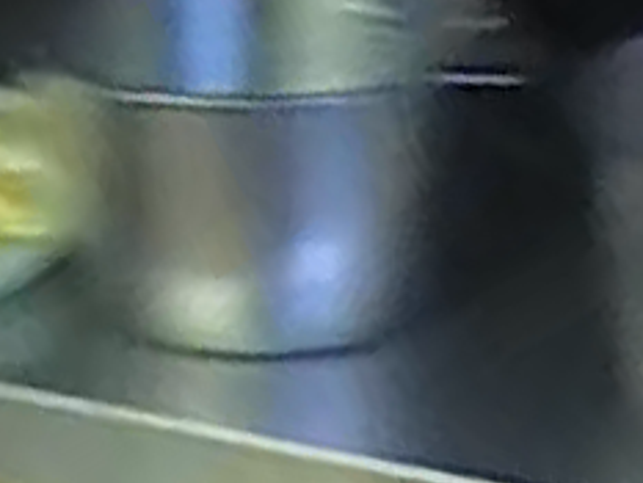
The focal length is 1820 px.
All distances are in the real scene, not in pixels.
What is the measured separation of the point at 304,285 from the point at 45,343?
92 mm

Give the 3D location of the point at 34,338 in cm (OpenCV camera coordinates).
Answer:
(-9.9, 3.3, 62.7)

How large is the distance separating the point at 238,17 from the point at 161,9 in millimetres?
34

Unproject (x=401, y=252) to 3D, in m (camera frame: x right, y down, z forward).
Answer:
(0.027, 0.004, 0.610)

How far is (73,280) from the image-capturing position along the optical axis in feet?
2.108

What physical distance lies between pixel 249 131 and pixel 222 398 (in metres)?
0.092

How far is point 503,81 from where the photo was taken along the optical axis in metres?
0.588

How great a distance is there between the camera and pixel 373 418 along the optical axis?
0.630m

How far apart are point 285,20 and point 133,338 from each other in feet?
0.458

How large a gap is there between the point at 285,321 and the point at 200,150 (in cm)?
6.4

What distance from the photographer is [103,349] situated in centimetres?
62.2

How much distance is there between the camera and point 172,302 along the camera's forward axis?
620 mm

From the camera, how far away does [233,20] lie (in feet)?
2.232

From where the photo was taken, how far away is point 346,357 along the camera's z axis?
62.0cm

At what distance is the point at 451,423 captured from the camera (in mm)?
635

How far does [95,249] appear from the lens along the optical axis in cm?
64.3

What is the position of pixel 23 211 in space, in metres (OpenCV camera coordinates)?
(-0.109, -0.011, 0.665)
